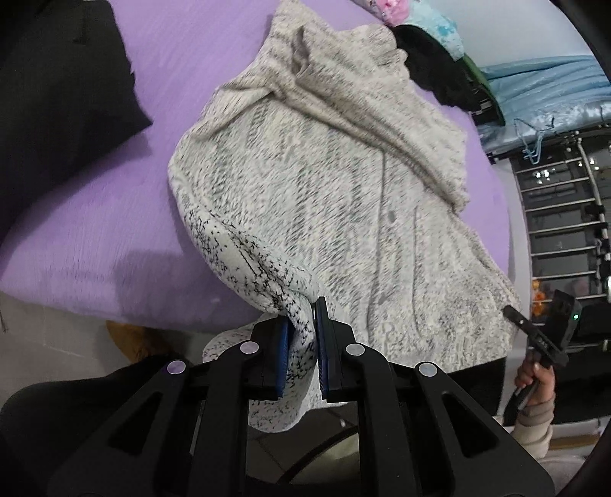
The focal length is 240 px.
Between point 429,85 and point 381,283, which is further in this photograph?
point 429,85

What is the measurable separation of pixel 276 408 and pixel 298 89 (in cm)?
28.6

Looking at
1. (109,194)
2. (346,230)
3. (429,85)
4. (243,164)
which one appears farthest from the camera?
(429,85)

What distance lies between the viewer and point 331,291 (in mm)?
255

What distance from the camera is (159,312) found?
0.572ft

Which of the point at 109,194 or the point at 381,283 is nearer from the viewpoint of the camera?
the point at 109,194

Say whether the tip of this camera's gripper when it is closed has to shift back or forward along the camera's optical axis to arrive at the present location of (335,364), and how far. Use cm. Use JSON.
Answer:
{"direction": "back", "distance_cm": 5.8}

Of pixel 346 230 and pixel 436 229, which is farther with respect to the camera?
pixel 436 229

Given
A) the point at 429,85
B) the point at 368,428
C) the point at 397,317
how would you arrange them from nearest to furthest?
the point at 368,428 → the point at 397,317 → the point at 429,85

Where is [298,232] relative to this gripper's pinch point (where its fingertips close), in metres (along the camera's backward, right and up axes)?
(-0.103, -0.004, 0.053)

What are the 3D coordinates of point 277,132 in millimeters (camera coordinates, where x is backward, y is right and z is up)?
(-230, -27, 127)

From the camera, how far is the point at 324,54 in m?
0.22

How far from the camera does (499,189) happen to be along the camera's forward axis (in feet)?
2.06

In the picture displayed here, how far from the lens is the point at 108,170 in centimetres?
13.8

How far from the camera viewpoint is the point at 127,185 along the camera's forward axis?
5.85 inches

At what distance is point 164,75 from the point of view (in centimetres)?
16.3

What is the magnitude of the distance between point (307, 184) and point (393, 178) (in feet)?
0.46

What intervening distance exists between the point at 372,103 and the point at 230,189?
191mm

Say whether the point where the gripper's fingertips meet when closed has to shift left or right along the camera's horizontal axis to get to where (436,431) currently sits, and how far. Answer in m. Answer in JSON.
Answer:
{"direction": "right", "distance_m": 0.035}

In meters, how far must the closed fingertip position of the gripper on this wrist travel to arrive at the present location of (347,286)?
0.14

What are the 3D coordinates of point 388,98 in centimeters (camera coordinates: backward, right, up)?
(-28.7, 12.9, 23.0)

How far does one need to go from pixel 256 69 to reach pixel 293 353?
0.26 meters

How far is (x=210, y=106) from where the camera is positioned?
0.577 feet

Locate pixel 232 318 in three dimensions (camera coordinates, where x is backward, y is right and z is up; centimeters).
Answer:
(-20.2, -6.4, -6.1)

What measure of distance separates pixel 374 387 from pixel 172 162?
0.20 m

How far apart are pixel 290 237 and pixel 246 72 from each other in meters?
0.18

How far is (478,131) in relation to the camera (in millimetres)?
967
